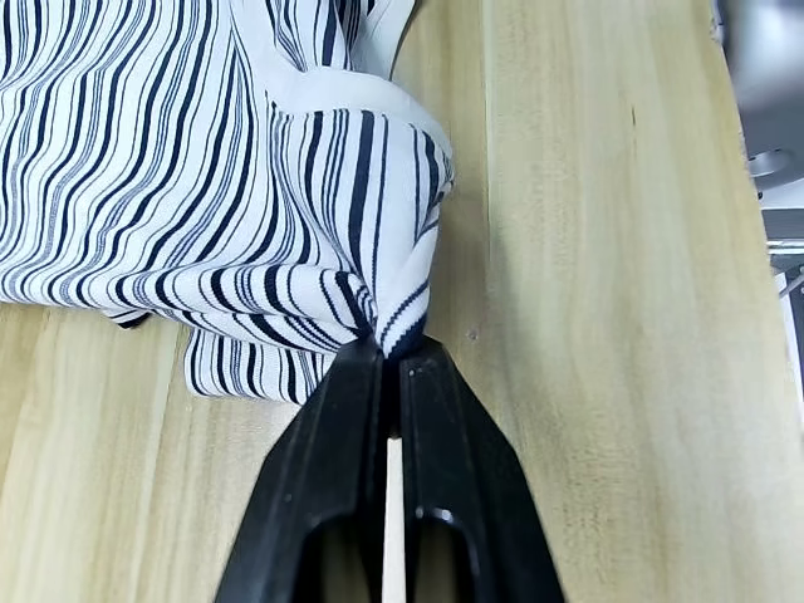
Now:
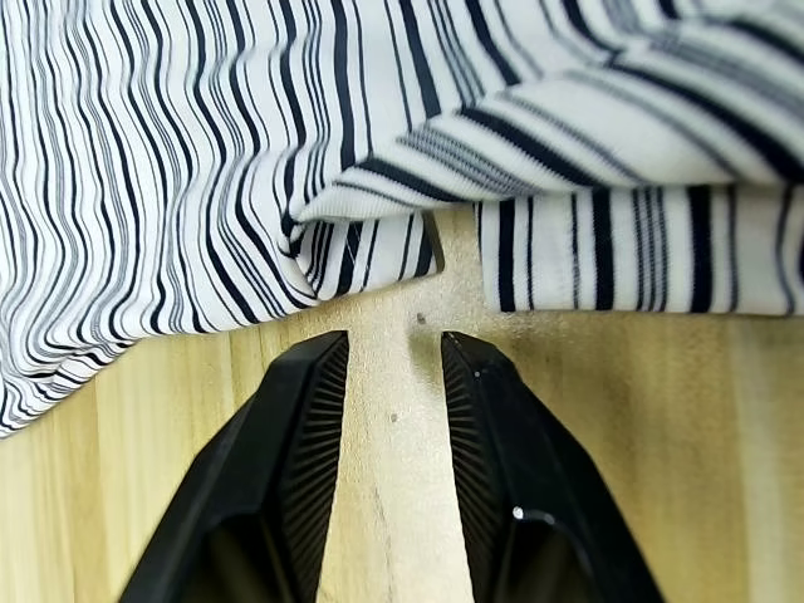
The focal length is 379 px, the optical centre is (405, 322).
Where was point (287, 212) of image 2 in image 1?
moved
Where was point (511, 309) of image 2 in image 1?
moved
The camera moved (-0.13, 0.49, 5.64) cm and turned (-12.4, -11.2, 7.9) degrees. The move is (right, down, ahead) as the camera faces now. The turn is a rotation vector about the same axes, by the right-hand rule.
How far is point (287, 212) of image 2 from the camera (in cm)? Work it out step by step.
In image 1: it moved, so can't triangulate
Depth ~ 12.0 cm
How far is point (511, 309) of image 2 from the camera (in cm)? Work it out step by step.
In image 1: it moved, so can't triangulate
Depth ~ 9.9 cm
